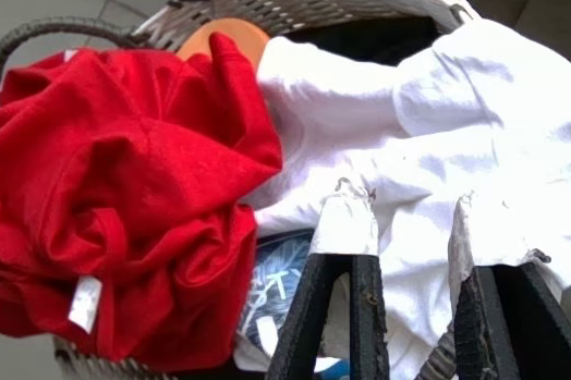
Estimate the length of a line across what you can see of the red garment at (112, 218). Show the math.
True size ≈ 17.8 cm
Opposite edges: (95, 51), (127, 357)
Apparent size = sqrt((127 - 95)^2 + (357 - 51)^2) = 308 px
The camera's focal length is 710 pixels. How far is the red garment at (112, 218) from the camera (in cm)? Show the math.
Depth = focal length * true size / apparent size = 710 * 17.8 / 308 = 41.0 cm
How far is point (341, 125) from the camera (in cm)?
40.6
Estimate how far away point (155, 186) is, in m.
0.379
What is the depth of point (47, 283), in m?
0.396
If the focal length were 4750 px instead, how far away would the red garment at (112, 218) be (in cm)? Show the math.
Depth = focal length * true size / apparent size = 4750 * 17.8 / 308 = 274.5 cm
